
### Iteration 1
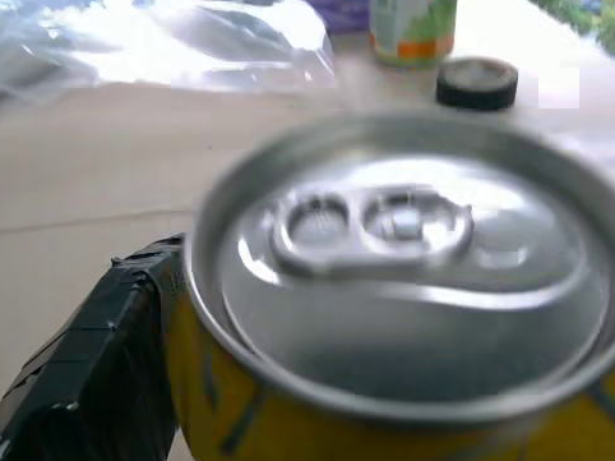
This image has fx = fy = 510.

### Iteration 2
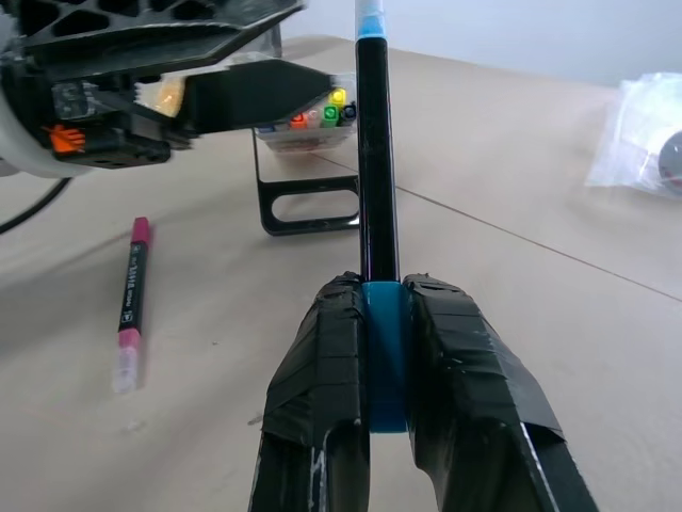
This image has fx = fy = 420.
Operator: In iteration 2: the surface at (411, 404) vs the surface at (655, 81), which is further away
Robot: surface at (655, 81)

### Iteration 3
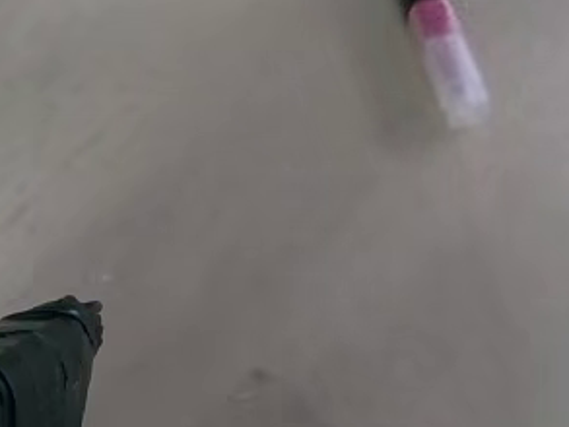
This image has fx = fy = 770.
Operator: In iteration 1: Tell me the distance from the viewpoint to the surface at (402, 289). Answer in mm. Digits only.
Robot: 62
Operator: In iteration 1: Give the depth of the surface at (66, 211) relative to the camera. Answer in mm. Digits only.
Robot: 262
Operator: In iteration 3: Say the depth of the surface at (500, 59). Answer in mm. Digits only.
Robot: 184
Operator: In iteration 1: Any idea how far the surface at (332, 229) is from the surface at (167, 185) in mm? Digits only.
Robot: 216
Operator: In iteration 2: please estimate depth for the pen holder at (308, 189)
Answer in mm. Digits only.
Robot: 281
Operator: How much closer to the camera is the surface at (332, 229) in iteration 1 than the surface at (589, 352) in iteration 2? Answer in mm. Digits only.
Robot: 138
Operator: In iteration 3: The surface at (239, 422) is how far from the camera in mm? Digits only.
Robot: 138
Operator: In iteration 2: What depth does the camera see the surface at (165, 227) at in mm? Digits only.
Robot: 300
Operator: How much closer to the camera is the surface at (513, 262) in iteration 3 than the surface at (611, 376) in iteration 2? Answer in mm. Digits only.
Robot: 40
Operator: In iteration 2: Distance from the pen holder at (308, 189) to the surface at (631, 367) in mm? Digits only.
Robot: 205
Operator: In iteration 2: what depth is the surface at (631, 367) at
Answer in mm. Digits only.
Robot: 197
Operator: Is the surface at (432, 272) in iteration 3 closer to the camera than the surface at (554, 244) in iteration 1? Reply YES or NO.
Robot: NO
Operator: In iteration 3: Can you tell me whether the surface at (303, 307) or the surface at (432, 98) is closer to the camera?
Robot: surface at (303, 307)
